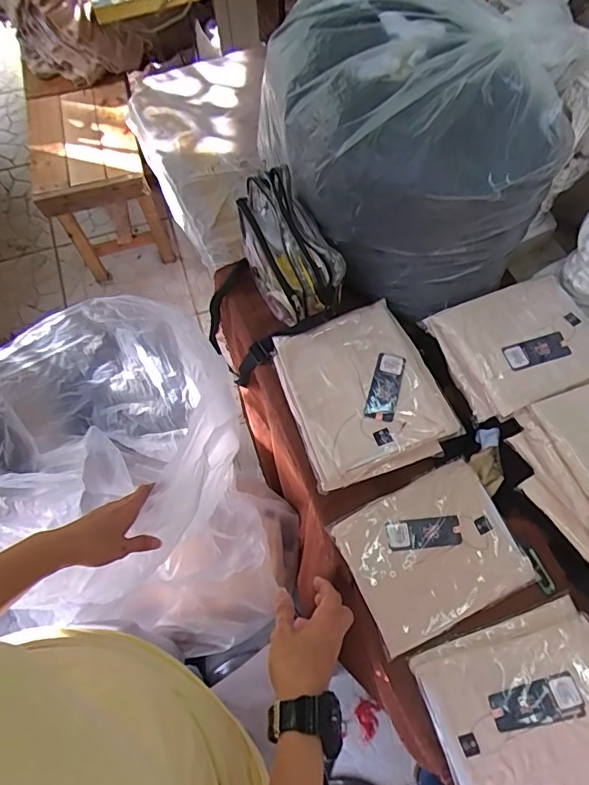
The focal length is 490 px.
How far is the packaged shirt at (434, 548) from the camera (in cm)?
76.5
